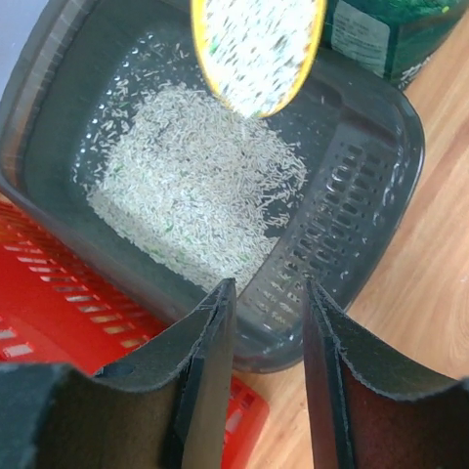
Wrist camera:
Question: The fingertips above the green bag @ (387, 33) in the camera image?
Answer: No.

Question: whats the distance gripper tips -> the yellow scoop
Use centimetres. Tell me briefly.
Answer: Close to 10.3 cm.

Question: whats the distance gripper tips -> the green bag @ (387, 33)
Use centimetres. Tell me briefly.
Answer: Close to 23.4 cm.

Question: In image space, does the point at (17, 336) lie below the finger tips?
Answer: Yes.

